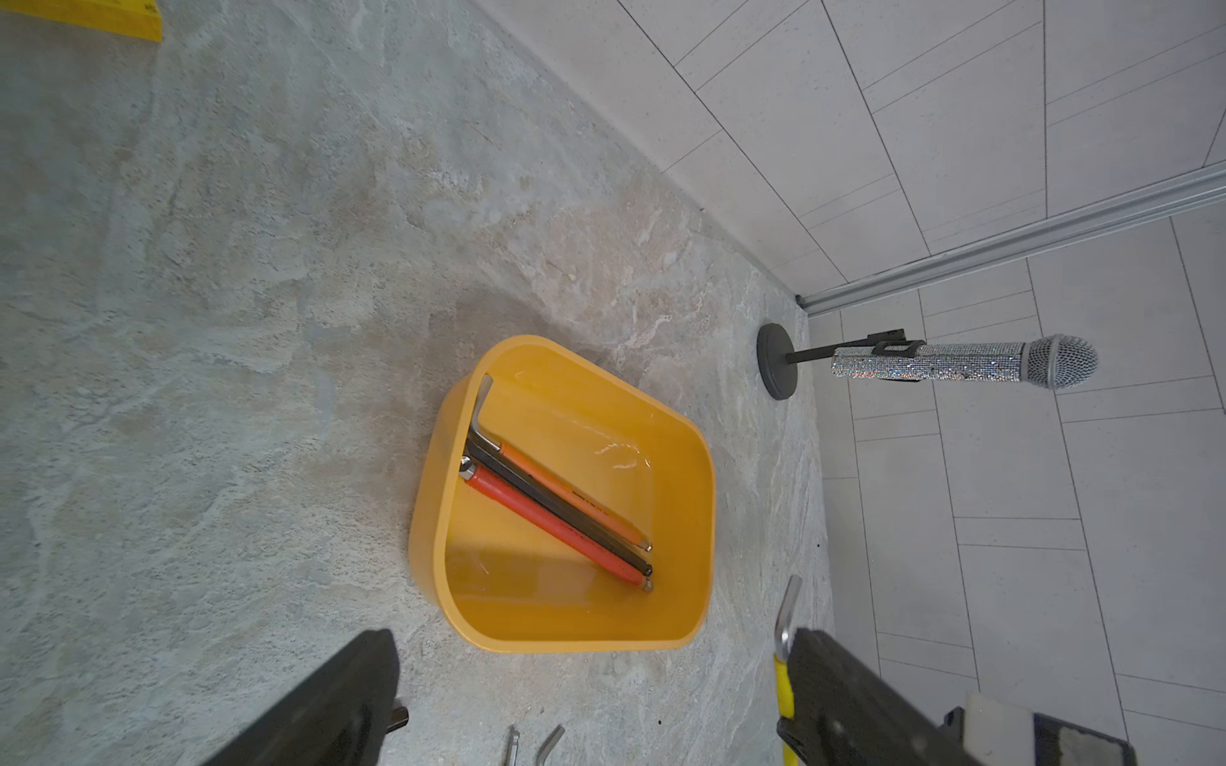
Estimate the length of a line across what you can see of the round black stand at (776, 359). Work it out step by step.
Actual size ≈ 10.8 cm
Edge pixels: (770, 324), (783, 399)
Apparent size = √((783 − 770)² + (399 − 324)²) = 76 px
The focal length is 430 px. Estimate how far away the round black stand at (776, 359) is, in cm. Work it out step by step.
Depth = focal length × actual size / apparent size = 430 × 10.8 / 76 = 61.1 cm
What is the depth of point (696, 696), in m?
0.414
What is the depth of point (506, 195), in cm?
33.6
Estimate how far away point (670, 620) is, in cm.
32.8
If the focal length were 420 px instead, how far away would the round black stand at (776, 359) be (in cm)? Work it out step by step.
Depth = focal length × actual size / apparent size = 420 × 10.8 / 76 = 59.7 cm
